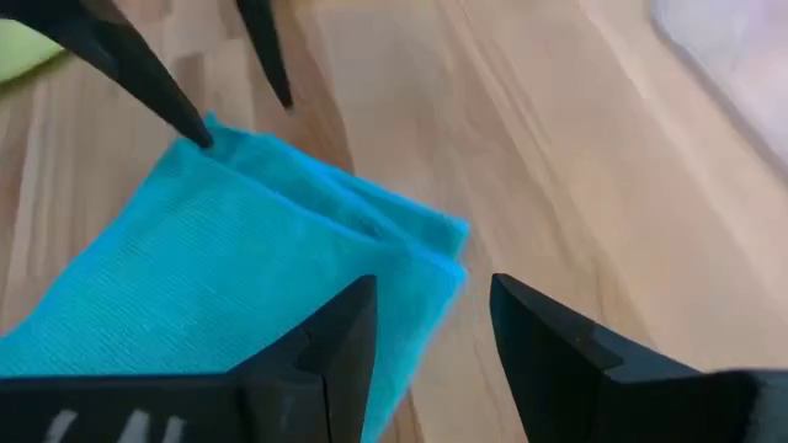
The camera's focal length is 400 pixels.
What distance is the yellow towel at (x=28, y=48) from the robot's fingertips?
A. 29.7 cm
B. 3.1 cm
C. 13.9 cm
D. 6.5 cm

A.

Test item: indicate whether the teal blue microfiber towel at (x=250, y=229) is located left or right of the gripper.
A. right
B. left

B.

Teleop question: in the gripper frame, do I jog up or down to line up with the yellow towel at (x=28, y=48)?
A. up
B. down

A.

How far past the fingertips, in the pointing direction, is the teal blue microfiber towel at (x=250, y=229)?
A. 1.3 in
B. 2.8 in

B.

